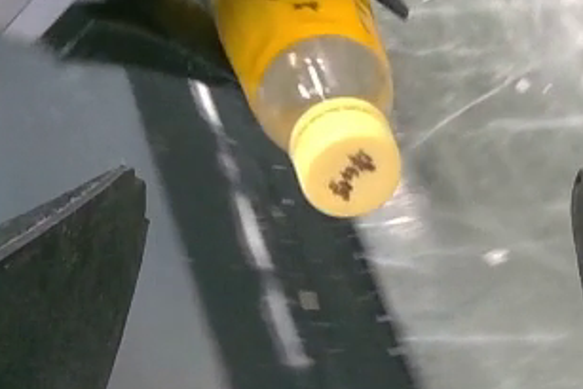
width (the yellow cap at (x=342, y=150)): 29 millimeters.
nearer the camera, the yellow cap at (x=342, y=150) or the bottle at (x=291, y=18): The yellow cap.
